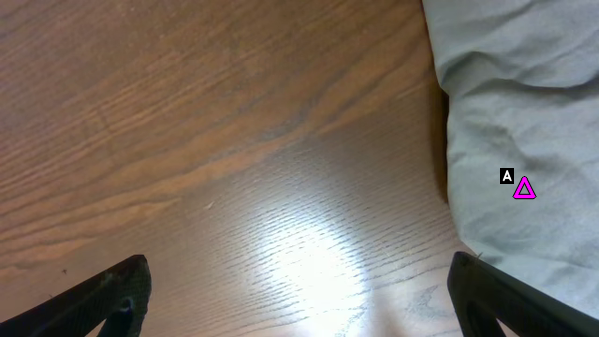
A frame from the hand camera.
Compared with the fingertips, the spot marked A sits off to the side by 0.170 m to the right.
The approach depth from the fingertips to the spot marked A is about 0.129 m.
